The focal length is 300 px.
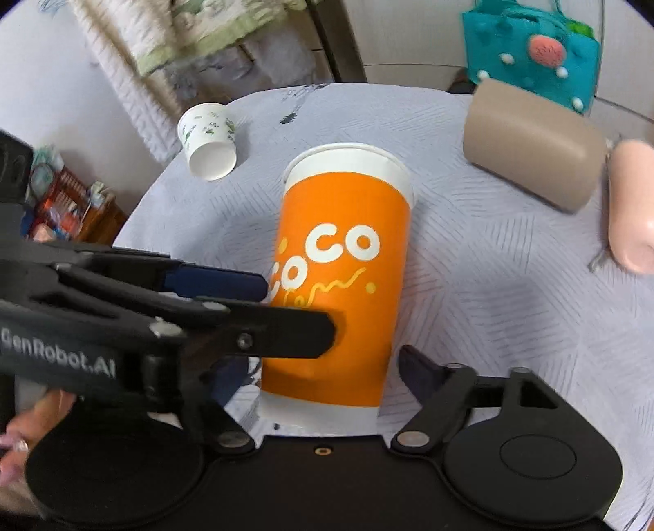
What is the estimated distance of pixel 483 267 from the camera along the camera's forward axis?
0.182 m

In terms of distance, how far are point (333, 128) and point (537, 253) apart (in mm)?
233

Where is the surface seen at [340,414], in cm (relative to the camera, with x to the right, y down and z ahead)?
(0.6, 5.2, 11.3)

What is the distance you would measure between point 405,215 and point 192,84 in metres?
1.468

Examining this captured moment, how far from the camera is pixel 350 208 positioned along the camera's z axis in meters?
0.135

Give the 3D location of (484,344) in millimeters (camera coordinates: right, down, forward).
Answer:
(95, 36, 161)

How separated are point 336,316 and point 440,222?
0.129 m

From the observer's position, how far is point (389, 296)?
0.138 meters

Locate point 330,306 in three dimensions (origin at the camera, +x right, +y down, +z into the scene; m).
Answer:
(0.002, 0.009, 0.126)

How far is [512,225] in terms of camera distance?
189 mm

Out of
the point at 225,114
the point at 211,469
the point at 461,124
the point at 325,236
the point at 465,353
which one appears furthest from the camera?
the point at 225,114

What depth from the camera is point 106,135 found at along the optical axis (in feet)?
3.215

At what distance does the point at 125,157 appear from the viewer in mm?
1114

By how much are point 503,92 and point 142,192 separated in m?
1.540

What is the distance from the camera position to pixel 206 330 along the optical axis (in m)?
0.071

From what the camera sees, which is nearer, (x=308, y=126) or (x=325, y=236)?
(x=325, y=236)

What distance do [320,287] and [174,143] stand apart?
0.915 meters

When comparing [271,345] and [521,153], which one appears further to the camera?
[521,153]

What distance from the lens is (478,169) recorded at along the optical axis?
219 millimetres

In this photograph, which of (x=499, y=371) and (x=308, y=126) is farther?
(x=308, y=126)

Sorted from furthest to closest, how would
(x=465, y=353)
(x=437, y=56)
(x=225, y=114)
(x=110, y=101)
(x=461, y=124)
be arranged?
(x=110, y=101), (x=437, y=56), (x=225, y=114), (x=461, y=124), (x=465, y=353)

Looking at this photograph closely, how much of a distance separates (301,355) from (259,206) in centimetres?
19.1

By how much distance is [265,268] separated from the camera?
9.05 inches
